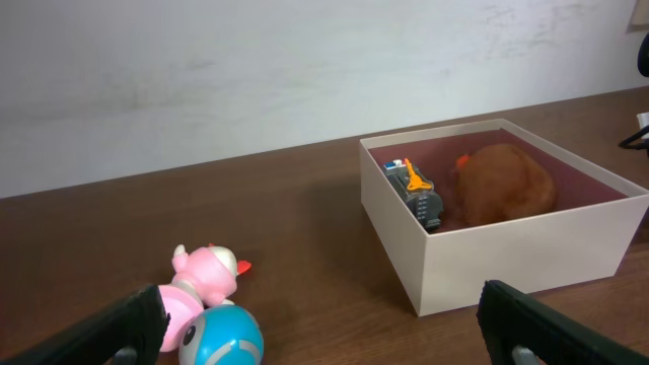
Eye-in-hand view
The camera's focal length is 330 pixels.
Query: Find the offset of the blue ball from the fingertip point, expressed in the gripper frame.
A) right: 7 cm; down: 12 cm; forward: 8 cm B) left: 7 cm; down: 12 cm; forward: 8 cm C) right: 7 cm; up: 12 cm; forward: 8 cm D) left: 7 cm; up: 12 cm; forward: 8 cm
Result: B
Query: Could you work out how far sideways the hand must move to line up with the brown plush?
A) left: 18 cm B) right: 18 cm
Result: B
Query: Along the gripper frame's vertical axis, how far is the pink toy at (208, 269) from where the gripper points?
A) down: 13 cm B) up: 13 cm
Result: A
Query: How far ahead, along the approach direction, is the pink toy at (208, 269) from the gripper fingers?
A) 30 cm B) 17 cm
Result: B
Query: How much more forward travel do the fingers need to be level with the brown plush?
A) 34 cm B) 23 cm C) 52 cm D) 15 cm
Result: B
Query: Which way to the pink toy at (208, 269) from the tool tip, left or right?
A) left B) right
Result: A
